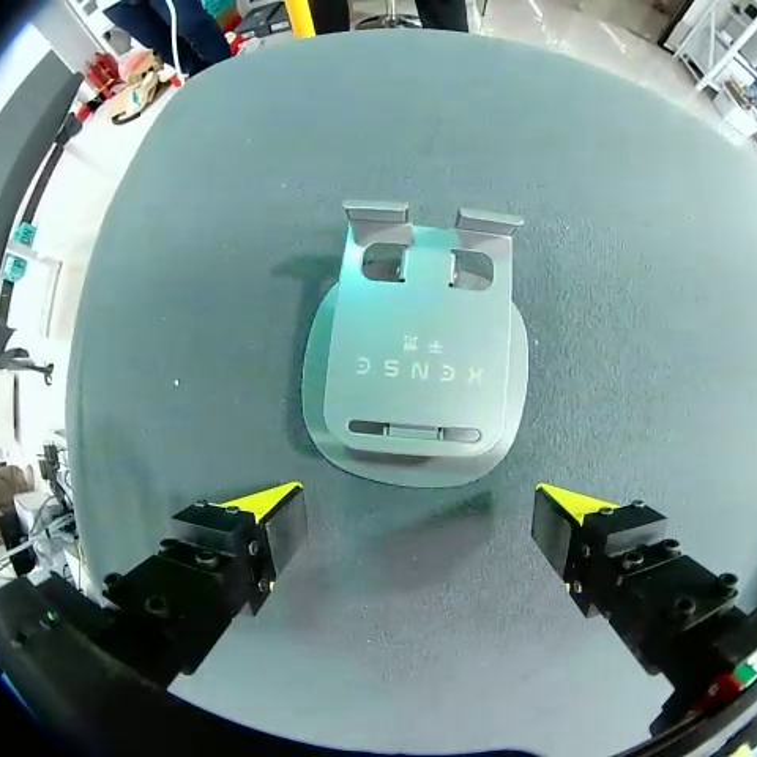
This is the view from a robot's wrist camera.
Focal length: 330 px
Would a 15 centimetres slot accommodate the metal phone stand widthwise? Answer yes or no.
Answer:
yes
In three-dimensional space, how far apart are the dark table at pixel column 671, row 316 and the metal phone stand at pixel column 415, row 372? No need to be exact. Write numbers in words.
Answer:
thirteen centimetres
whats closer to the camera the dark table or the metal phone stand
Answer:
the metal phone stand
